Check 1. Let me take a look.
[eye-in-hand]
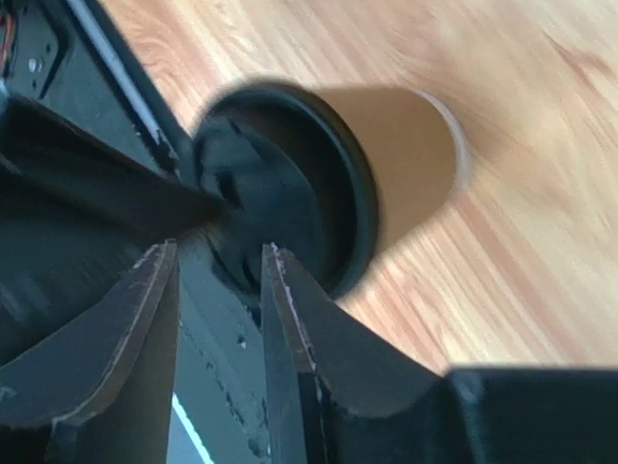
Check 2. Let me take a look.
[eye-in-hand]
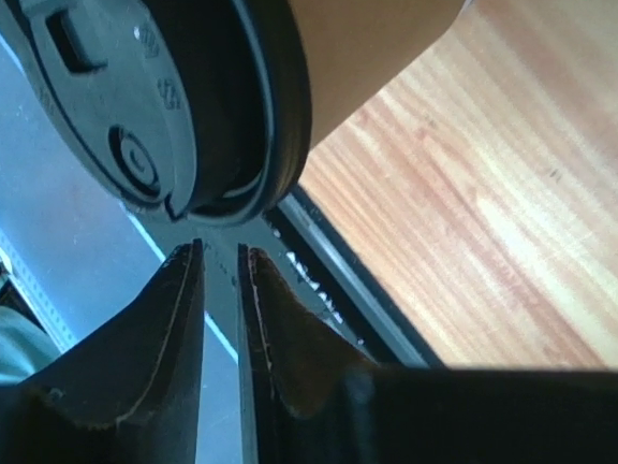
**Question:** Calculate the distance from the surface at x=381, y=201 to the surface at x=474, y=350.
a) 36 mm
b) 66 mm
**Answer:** b

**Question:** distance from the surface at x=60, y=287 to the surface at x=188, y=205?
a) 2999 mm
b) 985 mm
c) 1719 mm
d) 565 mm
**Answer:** d

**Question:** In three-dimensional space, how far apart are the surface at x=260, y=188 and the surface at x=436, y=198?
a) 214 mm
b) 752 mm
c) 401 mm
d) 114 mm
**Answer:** d

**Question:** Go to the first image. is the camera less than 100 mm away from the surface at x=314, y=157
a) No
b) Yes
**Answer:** a

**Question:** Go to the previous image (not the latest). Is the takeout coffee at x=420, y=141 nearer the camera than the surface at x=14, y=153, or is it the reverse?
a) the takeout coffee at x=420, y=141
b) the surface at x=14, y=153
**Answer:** b

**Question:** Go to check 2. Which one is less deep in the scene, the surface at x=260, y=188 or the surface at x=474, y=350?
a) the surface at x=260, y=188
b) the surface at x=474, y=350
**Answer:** a

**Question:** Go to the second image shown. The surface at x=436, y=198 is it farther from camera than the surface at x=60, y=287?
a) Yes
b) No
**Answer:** b

